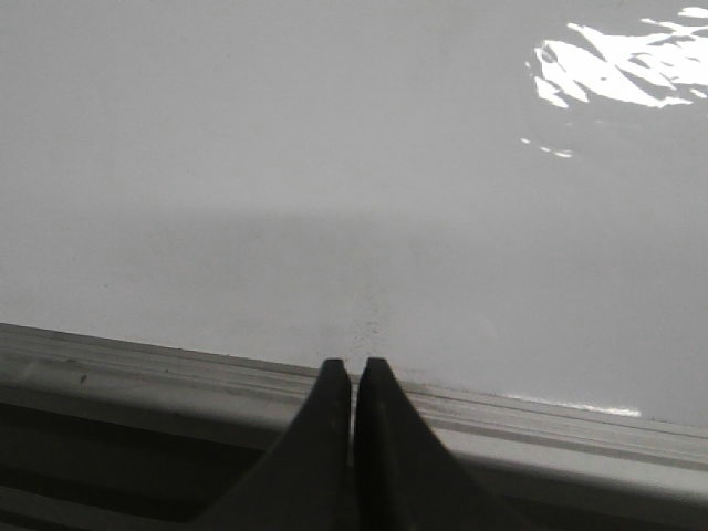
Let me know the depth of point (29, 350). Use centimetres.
The depth is 18.4 cm.

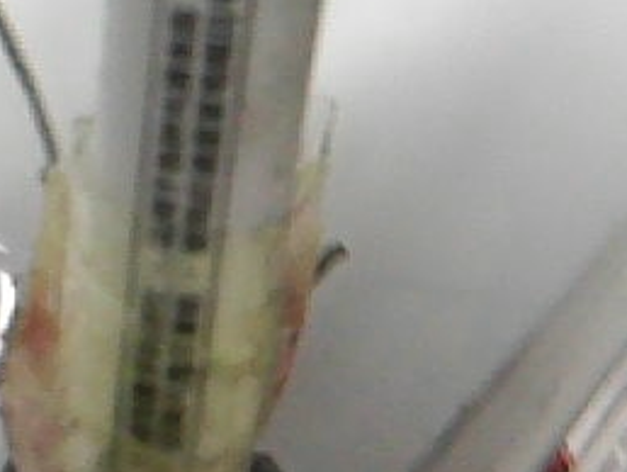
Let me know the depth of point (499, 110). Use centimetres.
The depth is 29.2 cm.

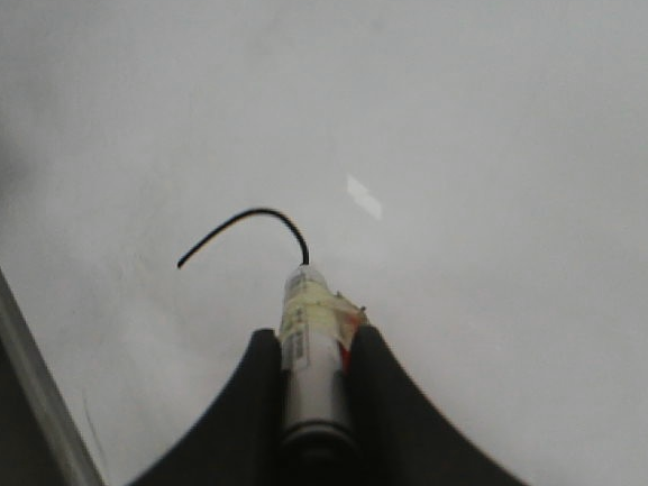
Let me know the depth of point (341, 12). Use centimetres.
The depth is 22.3 cm.

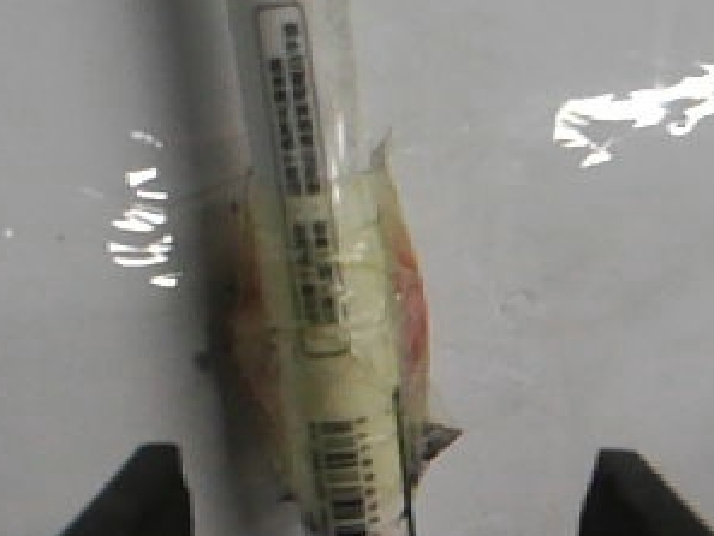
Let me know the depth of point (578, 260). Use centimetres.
The depth is 20.4 cm.

